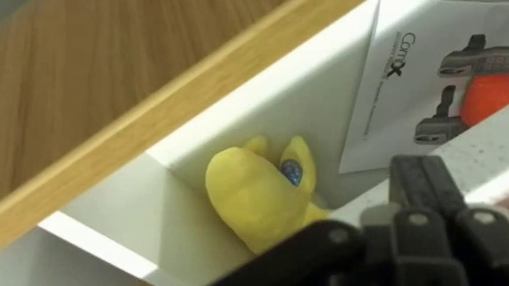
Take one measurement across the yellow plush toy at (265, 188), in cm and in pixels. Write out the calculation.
Physical size ≈ 7.5 cm
Endpoints: (219, 214), (313, 162)
Size in pixels = sqrt((313 - 219)^2 + (214 - 162)^2) = 107 px
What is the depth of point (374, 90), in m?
0.393
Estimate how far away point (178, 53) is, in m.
0.209
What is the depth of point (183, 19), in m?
0.221
